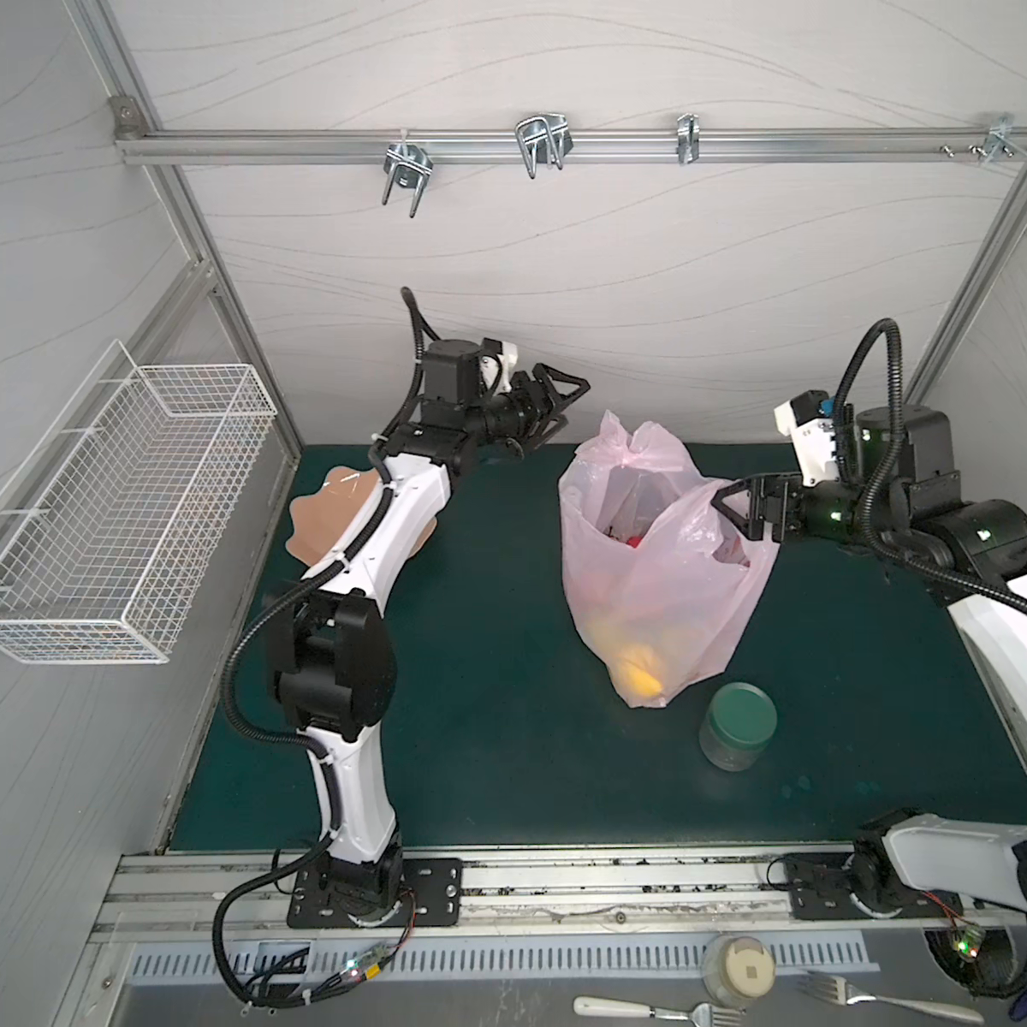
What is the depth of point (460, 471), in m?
0.673
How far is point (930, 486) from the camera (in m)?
0.502
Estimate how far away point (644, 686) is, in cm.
87.3
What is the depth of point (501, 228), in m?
0.938
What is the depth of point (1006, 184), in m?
0.903
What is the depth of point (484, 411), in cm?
74.2
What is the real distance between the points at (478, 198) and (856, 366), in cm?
61.0
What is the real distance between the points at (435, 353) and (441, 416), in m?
0.069
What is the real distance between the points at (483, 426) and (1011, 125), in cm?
75.9
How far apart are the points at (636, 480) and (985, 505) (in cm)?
58.1
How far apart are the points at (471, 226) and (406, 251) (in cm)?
11.5
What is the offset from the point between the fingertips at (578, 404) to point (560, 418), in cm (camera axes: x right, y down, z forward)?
-2.5, 1.5, 2.5
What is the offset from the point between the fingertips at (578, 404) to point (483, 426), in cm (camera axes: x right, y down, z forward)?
-11.4, 4.3, -10.4
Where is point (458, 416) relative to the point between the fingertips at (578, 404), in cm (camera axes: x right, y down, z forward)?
-13.6, 3.7, -14.9
